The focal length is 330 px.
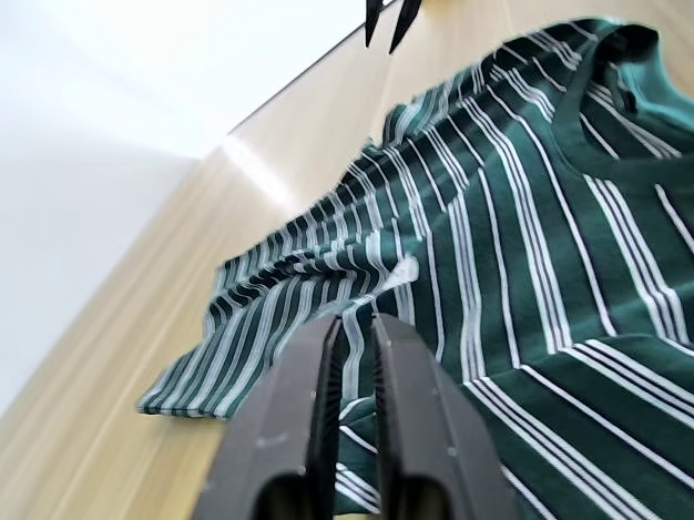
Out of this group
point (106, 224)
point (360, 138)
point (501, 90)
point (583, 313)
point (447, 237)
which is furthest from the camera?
point (106, 224)

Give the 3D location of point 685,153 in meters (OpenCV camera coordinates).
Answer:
(0.175, -0.055, 0.173)

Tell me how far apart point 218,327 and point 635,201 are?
1.121 ft

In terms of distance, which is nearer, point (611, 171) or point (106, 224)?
point (611, 171)

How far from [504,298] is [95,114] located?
93.7cm

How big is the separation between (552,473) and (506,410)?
0.028 metres

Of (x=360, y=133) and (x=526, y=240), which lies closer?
(x=526, y=240)

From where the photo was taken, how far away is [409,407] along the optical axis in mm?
59

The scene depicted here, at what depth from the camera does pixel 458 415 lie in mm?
59

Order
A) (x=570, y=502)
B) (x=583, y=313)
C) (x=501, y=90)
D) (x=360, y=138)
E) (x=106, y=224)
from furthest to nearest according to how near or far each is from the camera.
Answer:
1. (x=106, y=224)
2. (x=360, y=138)
3. (x=501, y=90)
4. (x=583, y=313)
5. (x=570, y=502)

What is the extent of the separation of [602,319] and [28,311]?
828 mm

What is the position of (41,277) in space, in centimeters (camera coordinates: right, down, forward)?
(-57.0, 3.4, 63.1)

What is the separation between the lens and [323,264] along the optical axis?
29.3 cm

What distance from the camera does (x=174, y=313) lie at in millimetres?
449

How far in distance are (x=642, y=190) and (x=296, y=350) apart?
201 millimetres

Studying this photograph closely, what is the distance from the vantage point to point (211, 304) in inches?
14.58

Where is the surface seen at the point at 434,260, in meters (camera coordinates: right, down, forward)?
(0.058, 0.000, 0.222)

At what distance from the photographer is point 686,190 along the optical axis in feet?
0.527

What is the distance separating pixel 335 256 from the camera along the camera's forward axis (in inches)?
11.19

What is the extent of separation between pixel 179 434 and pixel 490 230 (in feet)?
0.956

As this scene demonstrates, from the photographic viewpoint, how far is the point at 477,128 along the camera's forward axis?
292 mm

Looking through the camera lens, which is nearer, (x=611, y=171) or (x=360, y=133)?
(x=611, y=171)

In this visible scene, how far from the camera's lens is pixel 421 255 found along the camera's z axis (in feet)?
0.753
